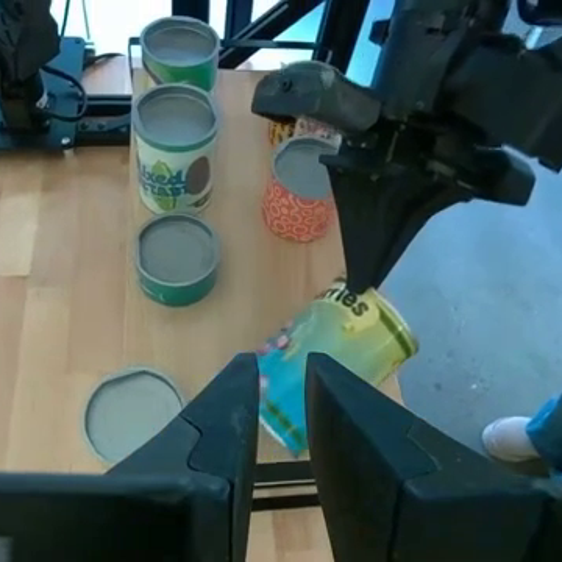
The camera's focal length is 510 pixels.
Assuming the lens faces north, is the white-and-green can located at [175, 116] east or west of the red-labelled can located at [297, 203]?
West.

Is the red-labelled can located at [297, 203]'s center x pixel coordinate greater than the white-and-green can located at [175, 116]'s?
Yes.

A scanner reads this picture one horizontal line at a time, beginning with the bottom line. Which of the red-labelled can located at [297, 203] or the white-and-green can located at [175, 116] does it reach first?
The red-labelled can.

